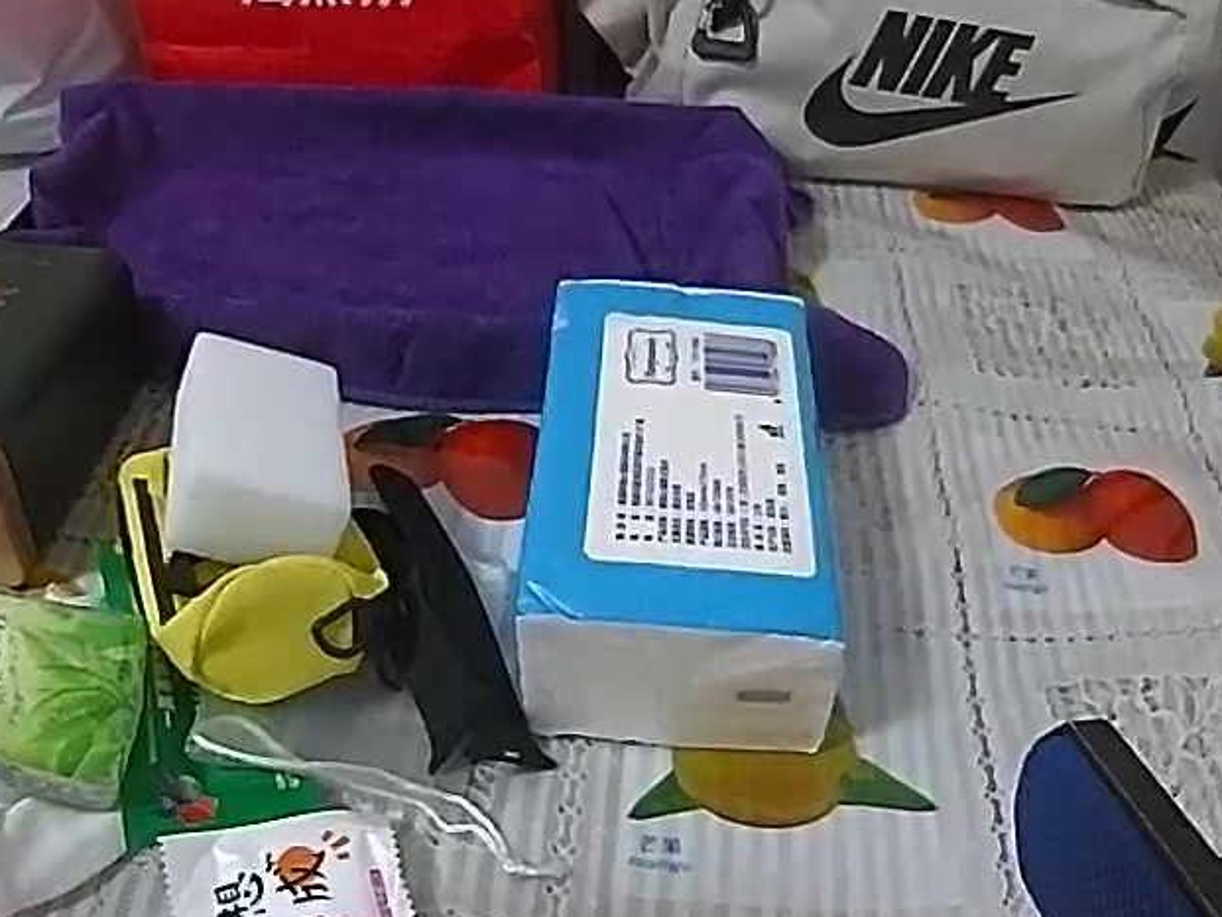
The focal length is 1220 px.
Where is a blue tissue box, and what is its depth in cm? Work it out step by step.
Pixel: (679, 559)
Edge pixels: (526, 510), (829, 519)
Apparent size = sqrt((829 - 526)**2 + (519 - 510)**2) = 303 px
True size ~ 8.6 cm
Depth = focal length * true size / apparent size = 1220 * 8.6 / 303 = 34.6 cm
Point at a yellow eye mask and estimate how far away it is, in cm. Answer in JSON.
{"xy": [243, 630], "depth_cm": 32.8}
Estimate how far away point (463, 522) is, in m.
0.419
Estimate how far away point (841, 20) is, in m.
0.568
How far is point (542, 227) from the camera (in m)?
0.568
